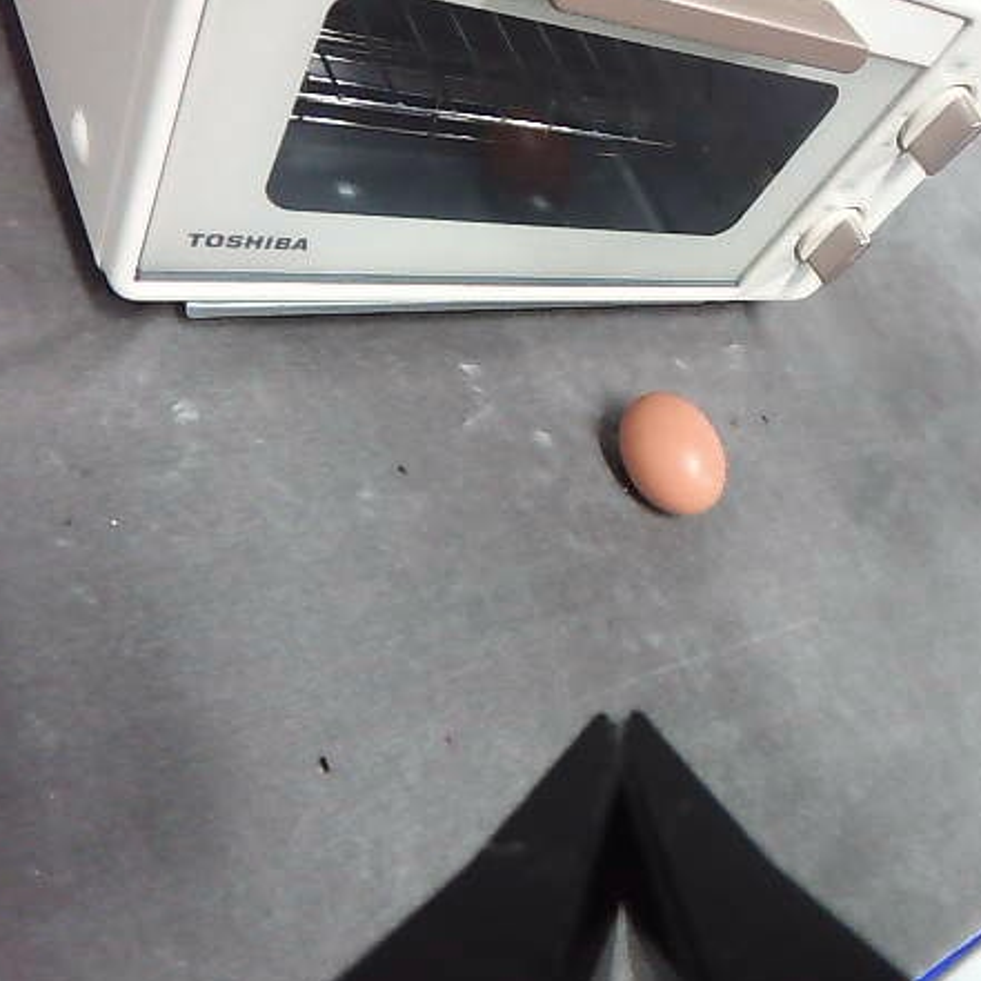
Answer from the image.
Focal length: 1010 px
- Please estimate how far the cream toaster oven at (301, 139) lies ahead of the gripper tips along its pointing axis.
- approx. 9.1 inches
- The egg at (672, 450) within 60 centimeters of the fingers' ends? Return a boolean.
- true
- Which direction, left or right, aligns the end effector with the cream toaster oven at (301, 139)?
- left
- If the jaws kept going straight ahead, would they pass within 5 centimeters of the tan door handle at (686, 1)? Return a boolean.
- false
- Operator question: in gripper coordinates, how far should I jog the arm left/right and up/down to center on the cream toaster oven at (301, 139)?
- left: 4.0 inches, up: 2.6 inches
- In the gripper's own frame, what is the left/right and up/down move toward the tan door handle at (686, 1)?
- right: 0.7 inches, up: 4.0 inches
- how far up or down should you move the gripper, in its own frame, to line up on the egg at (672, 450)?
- down: 2.5 inches
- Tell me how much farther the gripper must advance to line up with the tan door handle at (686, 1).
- approx. 8.7 inches
